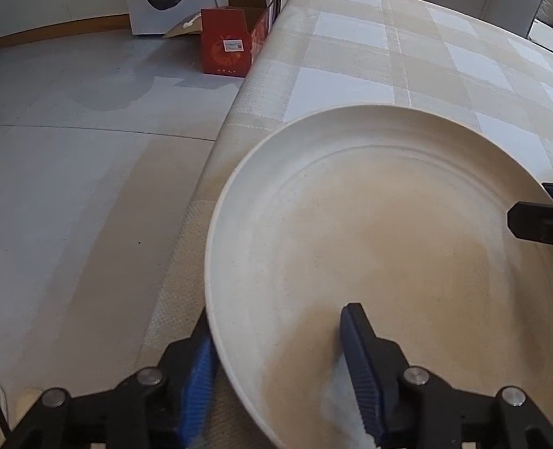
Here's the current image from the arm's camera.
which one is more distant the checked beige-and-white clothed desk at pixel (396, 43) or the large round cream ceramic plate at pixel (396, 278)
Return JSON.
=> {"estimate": "checked beige-and-white clothed desk"}
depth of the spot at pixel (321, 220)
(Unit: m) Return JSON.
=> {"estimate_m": 0.156}
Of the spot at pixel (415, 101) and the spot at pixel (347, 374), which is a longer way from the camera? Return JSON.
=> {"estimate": "spot at pixel (415, 101)"}
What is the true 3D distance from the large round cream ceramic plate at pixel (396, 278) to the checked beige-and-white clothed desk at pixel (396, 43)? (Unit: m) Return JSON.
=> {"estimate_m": 0.270}
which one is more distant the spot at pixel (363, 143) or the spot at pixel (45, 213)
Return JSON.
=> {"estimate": "spot at pixel (45, 213)"}
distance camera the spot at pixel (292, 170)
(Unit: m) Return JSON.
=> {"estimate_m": 0.163}
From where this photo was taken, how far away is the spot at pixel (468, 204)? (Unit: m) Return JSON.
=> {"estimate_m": 0.170}
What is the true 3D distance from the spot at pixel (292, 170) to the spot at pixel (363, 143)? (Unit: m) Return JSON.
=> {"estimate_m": 0.047}
